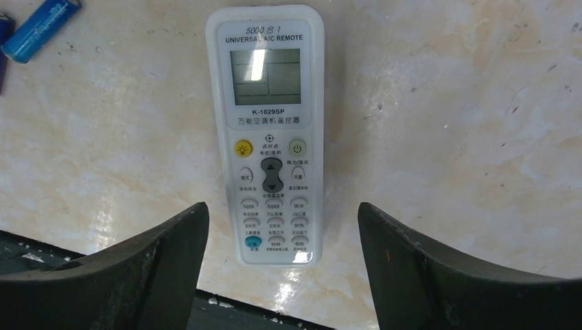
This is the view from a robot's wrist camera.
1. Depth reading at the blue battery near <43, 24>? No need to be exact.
13 centimetres
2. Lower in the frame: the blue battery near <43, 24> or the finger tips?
the finger tips
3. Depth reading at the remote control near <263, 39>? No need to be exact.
12 centimetres
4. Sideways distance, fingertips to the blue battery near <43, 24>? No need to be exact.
11 centimetres left
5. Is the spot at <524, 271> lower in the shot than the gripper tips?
yes
